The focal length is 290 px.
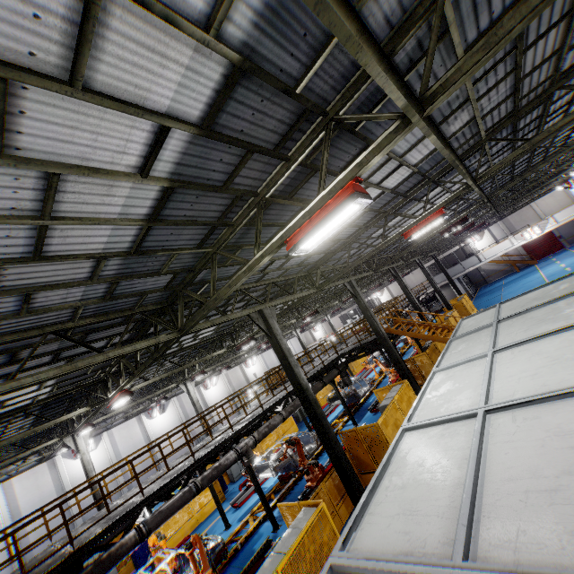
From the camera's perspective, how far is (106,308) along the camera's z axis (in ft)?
23.1

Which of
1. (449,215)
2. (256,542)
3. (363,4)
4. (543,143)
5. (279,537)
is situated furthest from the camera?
(449,215)

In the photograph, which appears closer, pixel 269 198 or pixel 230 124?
pixel 230 124

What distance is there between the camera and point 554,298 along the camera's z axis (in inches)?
227

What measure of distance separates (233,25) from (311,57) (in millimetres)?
1168

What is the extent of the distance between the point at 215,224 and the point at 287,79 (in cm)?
300

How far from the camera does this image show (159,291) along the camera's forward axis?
7.55 metres

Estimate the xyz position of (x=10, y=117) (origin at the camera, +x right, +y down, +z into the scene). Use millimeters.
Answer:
(-2510, -1542, 2604)

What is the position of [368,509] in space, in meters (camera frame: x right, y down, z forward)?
(0.78, 2.14, 2.76)

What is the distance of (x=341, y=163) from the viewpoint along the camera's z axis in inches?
251

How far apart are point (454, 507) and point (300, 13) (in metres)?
4.85

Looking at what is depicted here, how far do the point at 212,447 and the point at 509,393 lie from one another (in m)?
11.7

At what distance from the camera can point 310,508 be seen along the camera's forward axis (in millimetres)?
7777

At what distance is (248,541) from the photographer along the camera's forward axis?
12227 mm

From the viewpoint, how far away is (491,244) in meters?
43.3

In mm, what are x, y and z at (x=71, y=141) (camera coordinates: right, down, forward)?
(-2300, -1554, 3061)

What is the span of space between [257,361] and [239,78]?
47.6m

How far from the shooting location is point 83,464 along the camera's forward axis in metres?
16.8

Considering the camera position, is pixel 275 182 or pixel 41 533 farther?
pixel 41 533

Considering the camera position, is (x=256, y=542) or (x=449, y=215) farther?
(x=449, y=215)

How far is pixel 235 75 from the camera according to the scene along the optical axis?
3.23 m

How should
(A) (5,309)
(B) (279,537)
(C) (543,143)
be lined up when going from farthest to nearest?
(C) (543,143) > (B) (279,537) > (A) (5,309)

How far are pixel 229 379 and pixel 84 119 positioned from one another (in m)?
43.6
